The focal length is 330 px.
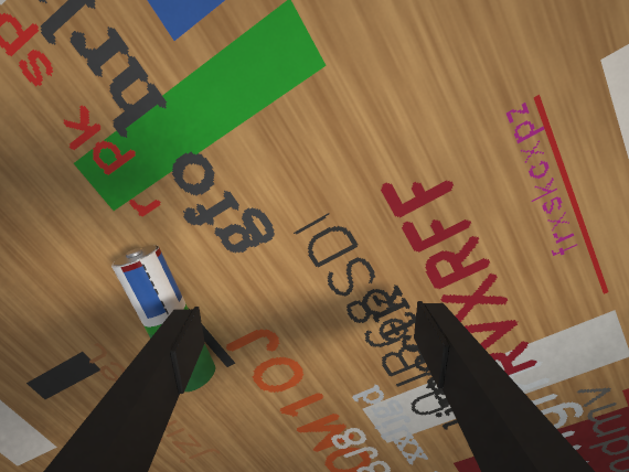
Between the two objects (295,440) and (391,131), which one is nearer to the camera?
(391,131)

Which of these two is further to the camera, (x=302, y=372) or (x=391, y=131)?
(x=302, y=372)

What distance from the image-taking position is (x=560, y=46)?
8.5 centimetres

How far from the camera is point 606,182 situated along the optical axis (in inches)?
3.83

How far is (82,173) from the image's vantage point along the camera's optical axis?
98 millimetres

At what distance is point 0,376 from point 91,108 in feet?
0.393

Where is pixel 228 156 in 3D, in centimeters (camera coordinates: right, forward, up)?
(-2.5, 9.6, 2.3)

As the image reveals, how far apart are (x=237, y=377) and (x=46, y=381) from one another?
0.079m

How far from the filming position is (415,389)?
0.420 feet

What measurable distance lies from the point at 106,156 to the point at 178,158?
22 mm

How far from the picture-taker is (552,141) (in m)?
0.093

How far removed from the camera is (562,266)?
108mm

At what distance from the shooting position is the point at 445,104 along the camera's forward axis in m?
0.090

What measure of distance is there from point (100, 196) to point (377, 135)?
3.40 inches

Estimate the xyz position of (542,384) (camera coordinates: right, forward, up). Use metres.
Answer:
(0.083, 0.126, -0.054)

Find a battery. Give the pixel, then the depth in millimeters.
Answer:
[157, 299], 100 millimeters

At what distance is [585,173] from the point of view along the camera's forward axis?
0.096m
